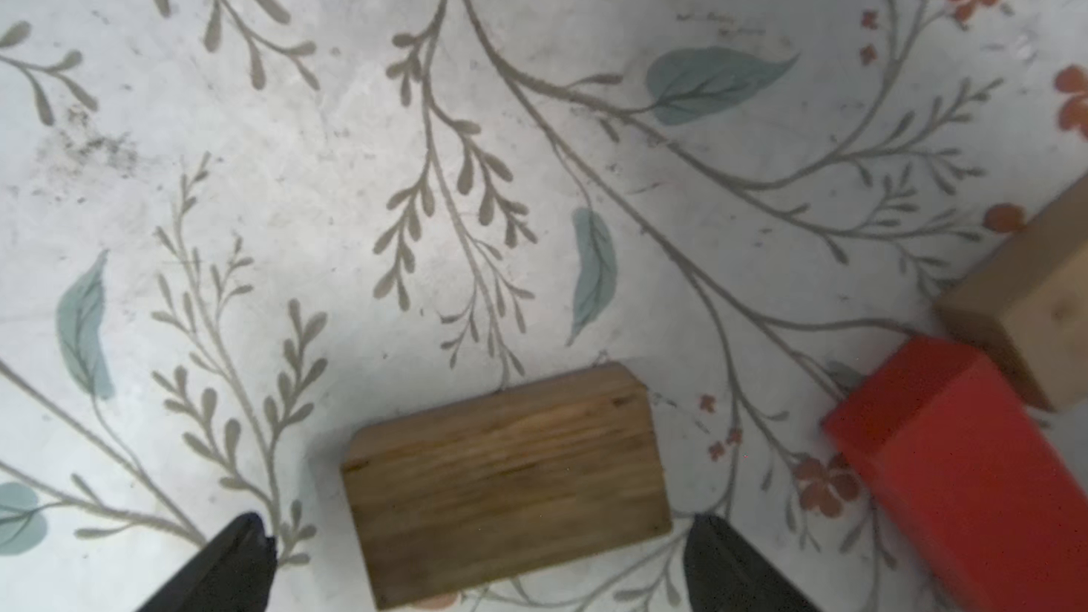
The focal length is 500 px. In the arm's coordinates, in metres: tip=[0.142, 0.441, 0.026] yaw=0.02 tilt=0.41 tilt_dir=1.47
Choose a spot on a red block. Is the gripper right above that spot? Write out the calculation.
Red block: pixel (937, 436)
Where the gripper would land: (485, 544)
Gap right in the picture ≈ 0.088 m
Gap up in the picture ≈ 0.019 m
Picture right, in the arm's axes = (cos(yaw), sin(yaw)) = (cos(0.02), sin(0.02)) = (1.000, 0.020)
Picture up, in the arm's axes = (-sin(yaw), cos(yaw)) = (-0.020, 1.000)
Move = gap right · picture right + gap up · picture up = 0.088 · (1.000, 0.020) + 0.019 · (-0.020, 1.000) = (0.088, 0.021) m
Goal = tip + move = (0.142, 0.441) + (0.088, 0.021) = (0.230, 0.462) m
Distance to move = √(0.088² + 0.021²) = 0.090 m
Lined up (within 0.02 m)? 0.090 ≥ 0.02, so no
